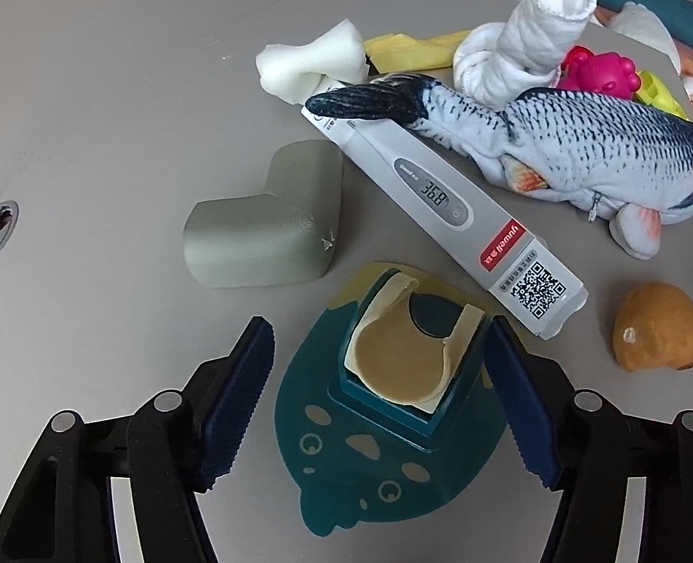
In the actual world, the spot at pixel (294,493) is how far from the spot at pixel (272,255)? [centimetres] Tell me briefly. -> About 8.4 centimeters apart.
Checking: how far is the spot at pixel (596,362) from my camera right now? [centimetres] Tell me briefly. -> 12.9 centimeters, roughly.
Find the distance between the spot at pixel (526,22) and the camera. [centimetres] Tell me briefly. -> It's 14.3 centimeters away.
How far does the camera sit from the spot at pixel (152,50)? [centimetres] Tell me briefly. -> Depth: 28.2 centimeters.
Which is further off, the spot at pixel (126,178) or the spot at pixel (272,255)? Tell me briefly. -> The farther one is the spot at pixel (126,178).
